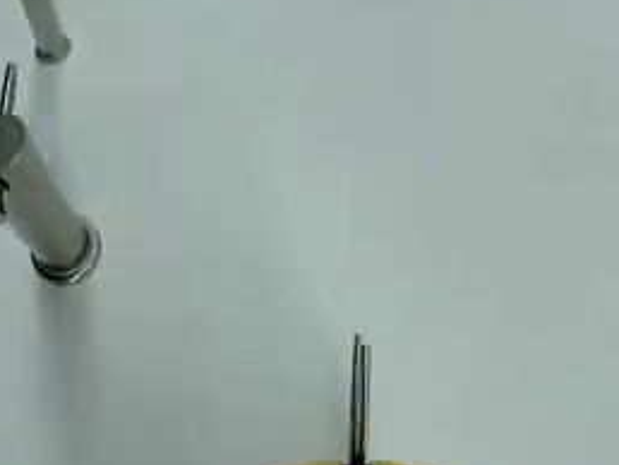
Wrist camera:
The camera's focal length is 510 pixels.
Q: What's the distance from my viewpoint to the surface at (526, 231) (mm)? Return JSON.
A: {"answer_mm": 187}
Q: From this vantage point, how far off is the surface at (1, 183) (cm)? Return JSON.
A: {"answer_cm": 10.6}
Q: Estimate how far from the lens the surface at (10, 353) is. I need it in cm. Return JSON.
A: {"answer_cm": 14.6}
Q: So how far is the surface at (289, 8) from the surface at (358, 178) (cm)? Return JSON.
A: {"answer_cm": 10.1}
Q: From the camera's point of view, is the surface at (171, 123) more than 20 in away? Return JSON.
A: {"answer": false}
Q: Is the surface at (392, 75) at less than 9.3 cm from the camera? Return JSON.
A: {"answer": false}
